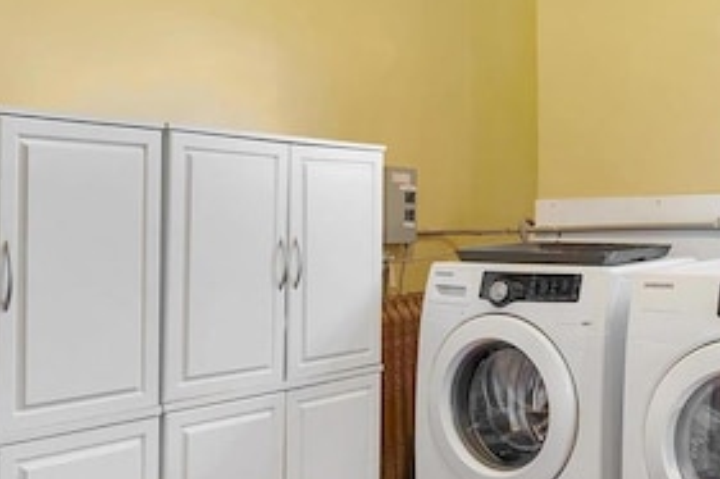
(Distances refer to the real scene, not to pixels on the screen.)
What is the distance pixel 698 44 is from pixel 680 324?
4.36 ft

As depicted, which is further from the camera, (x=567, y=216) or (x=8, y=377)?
(x=567, y=216)

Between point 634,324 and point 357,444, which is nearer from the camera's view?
point 634,324

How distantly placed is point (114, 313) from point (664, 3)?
2132 millimetres

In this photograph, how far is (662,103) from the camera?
8.97ft

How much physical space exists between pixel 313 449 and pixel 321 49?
4.88 ft

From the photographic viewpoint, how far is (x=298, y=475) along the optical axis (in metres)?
2.19

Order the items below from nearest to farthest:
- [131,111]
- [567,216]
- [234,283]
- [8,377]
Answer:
[8,377]
[234,283]
[131,111]
[567,216]

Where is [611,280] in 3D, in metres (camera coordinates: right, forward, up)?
(0.65, 1.96, -0.11)

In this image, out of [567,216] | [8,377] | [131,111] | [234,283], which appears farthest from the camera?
[567,216]

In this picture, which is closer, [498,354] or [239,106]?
[498,354]

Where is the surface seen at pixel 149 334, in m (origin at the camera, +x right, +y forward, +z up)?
(-0.48, 1.92, -0.22)

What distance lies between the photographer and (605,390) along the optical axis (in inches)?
75.7

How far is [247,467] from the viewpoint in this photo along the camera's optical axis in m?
2.08

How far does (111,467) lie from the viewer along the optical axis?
6.13 ft

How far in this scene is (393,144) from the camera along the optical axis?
3.20 m

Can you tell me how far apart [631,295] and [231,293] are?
1026mm

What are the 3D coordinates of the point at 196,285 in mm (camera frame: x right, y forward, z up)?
(-390, 1996, -112)

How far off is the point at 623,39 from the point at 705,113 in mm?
445

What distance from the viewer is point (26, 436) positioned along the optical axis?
1.74 m

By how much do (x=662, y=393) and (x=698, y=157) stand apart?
3.94ft

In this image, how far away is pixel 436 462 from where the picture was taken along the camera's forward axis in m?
2.31

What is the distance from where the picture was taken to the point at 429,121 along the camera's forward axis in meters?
3.35
